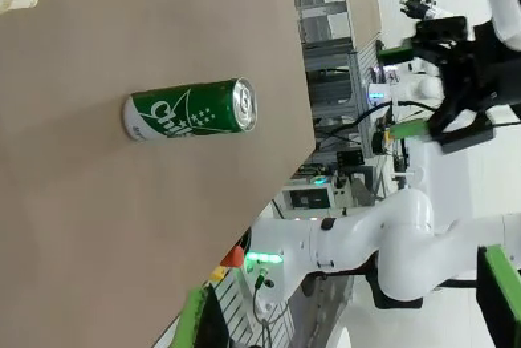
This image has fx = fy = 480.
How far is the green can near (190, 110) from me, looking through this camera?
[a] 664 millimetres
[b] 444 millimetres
[b]
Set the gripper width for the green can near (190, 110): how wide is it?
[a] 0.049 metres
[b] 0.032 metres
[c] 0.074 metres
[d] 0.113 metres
[a]
